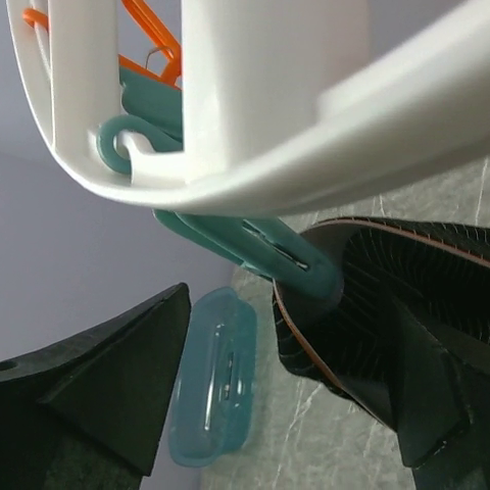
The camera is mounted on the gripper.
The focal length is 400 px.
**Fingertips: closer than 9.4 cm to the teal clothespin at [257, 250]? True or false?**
true

